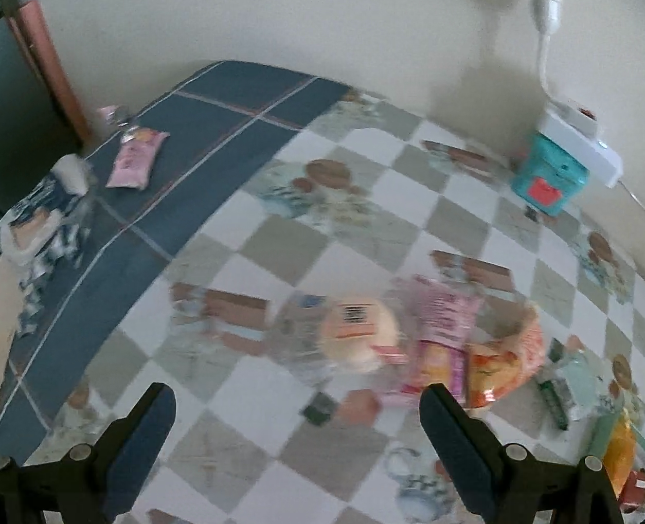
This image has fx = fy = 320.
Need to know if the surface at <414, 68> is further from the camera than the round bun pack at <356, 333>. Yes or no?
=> Yes.
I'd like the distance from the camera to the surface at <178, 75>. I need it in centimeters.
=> The surface at <178, 75> is at a depth of 60.0 cm.
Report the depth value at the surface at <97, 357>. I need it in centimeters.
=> The depth of the surface at <97, 357> is 22.5 cm.
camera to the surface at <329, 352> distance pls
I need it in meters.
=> The range from the camera to the surface at <329, 352> is 0.210 m.
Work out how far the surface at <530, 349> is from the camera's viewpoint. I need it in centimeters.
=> The estimated depth of the surface at <530, 349> from the camera is 21.1 cm.
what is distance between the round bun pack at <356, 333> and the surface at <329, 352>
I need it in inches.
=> The actual distance between the round bun pack at <356, 333> and the surface at <329, 352> is close to 0.9 in.
